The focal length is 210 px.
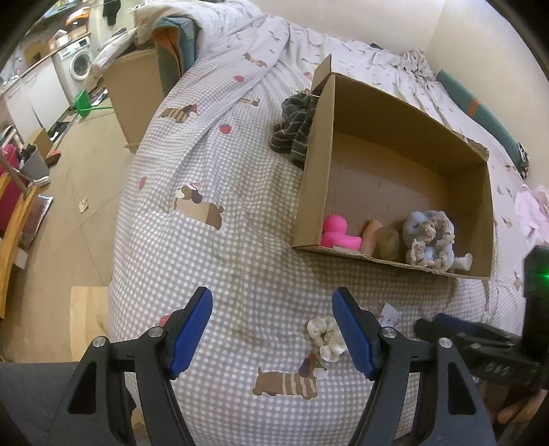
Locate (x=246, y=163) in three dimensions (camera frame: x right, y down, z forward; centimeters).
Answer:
(-3.7, -10.0, 28.7)

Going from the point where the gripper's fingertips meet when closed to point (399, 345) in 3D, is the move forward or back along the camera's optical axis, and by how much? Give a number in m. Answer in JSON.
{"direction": "back", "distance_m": 0.068}

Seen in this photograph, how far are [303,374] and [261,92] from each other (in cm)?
50.8

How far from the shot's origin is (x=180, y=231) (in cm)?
22.2

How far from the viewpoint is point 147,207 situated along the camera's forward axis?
238mm

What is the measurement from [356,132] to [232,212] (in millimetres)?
206

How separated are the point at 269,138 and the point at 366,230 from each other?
208 mm

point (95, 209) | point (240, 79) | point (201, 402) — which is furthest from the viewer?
point (95, 209)

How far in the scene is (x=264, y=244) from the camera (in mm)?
221

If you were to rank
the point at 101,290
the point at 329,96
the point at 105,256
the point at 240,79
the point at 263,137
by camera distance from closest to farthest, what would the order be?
1. the point at 329,96
2. the point at 263,137
3. the point at 240,79
4. the point at 101,290
5. the point at 105,256

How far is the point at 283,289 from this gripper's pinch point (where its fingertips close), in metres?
0.075

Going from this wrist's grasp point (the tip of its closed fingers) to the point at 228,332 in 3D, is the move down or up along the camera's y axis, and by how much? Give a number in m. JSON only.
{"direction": "down", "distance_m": 0.061}

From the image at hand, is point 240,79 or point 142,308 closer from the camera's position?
point 142,308

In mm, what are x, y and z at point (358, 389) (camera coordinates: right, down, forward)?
(90, 161, 162)

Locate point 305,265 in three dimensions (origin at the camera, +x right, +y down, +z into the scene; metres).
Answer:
(0.034, 0.033, 0.217)

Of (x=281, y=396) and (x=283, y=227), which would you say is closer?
(x=281, y=396)

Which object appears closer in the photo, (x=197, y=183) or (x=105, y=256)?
(x=197, y=183)

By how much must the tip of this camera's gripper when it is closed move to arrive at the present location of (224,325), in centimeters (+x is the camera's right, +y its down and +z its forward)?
(-4.6, 5.5, 5.8)

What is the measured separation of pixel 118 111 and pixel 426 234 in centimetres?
103.0

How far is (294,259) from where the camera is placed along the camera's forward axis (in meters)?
0.219

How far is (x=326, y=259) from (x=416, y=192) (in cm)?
19.8

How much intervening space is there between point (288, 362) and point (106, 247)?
0.888 meters

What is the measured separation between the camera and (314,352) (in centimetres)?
18.5

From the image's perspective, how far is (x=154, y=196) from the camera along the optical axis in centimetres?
24.3

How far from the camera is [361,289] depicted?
21.2 cm

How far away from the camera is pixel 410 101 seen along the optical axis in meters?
0.565

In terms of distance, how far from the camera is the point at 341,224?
0.735 ft
